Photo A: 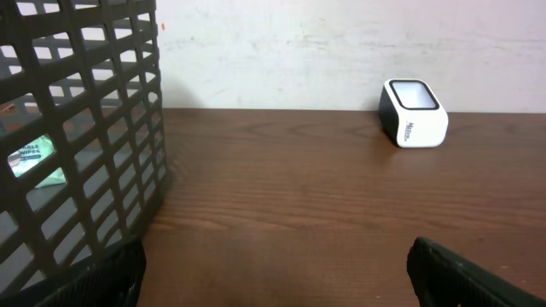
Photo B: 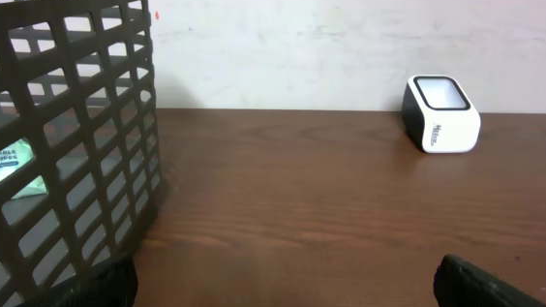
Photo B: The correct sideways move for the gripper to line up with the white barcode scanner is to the right.
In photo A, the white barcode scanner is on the right.
